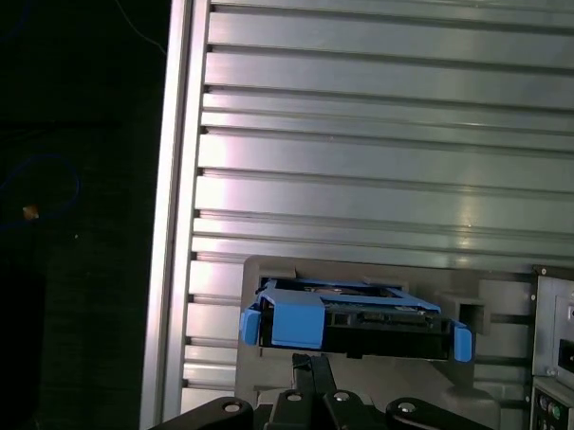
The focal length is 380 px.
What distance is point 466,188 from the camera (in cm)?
35.4

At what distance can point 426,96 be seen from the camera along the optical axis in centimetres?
35.8

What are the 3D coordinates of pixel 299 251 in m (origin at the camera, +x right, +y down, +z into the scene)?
(0.011, 0.034, 0.352)

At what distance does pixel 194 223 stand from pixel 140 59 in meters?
1.04

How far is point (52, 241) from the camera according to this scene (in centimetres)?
115.9

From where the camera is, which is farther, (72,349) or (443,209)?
(72,349)

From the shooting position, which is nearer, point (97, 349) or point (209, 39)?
point (209, 39)

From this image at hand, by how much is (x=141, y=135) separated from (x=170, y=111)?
0.89 meters

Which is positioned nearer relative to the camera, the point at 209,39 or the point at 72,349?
the point at 209,39

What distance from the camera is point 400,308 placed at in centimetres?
21.3

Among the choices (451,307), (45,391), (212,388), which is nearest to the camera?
(451,307)

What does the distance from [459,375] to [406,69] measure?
29.2cm

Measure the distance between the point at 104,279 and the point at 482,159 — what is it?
1.12 meters

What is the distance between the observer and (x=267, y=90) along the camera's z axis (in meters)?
0.36

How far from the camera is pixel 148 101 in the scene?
117.5 cm

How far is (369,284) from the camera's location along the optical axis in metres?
0.32

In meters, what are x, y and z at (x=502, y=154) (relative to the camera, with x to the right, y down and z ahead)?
(0.205, -0.057, 0.355)

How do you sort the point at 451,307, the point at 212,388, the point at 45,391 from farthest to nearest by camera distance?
1. the point at 45,391
2. the point at 212,388
3. the point at 451,307

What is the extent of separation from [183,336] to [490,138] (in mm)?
345

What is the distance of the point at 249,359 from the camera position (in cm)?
33.8

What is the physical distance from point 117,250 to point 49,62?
63.2 centimetres

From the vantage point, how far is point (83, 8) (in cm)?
119.6

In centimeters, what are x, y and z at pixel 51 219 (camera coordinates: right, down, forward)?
(-73.4, 1.3, 116.2)
